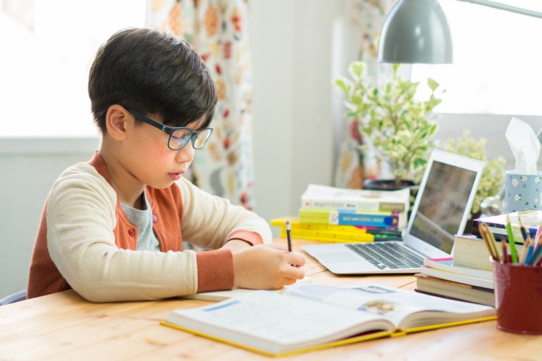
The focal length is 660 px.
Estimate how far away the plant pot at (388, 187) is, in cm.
203.1
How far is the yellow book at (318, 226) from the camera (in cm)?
178.0
